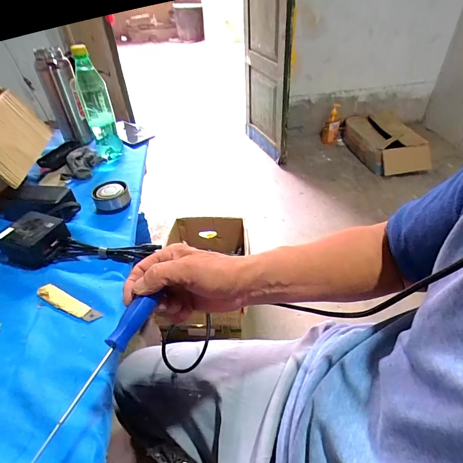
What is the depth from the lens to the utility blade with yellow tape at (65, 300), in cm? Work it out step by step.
Edge pixels: (39, 287), (95, 320)
True size across the line of sight ≈ 8.9 cm
Size in pixels = √((95 − 39)² + (320 − 287)²) = 65 px
Focal length ≈ 310 px
Distance from the camera = focal length × true size / size in pixels = 310 × 8.9 / 65 = 42.4 cm
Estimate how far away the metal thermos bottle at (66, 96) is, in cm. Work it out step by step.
Edge pixels: (46, 48), (82, 143)
True size across the line of sight ≈ 25.7 cm
Size in pixels = √((82 − 46)² + (143 − 48)²) = 102 px
Distance from the camera = focal length × true size / size in pixels = 310 × 25.7 / 102 = 78.1 cm
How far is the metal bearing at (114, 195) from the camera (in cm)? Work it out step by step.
Edge pixels: (92, 197), (131, 197)
True size across the line of sight ≈ 7.6 cm
Size in pixels = 131 − 92 = 39 px
Distance from the camera = focal length × true size / size in pixels = 310 × 7.6 / 39 = 60.4 cm
